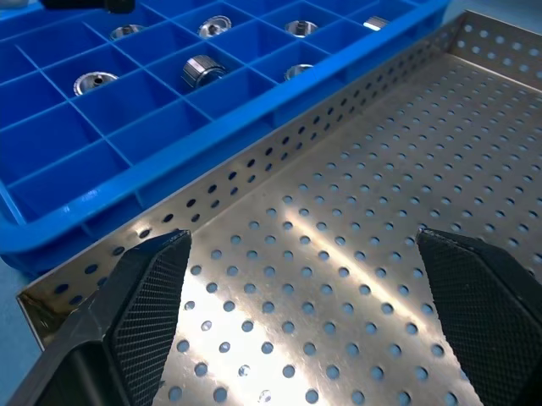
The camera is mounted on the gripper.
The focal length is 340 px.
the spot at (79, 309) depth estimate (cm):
6.3
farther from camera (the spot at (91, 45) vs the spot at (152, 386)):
spot at (91, 45)
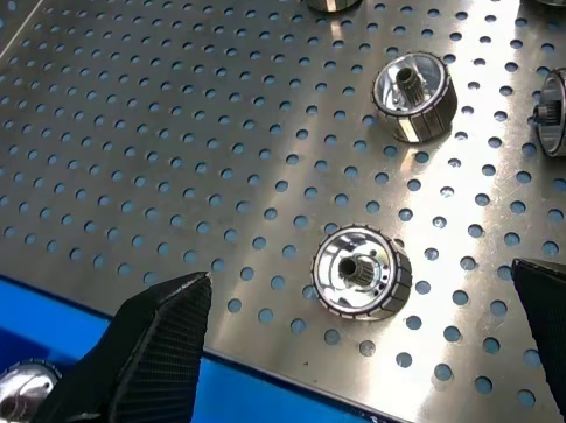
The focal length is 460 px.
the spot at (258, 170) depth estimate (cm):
24.7
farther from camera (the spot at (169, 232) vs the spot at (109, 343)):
spot at (169, 232)
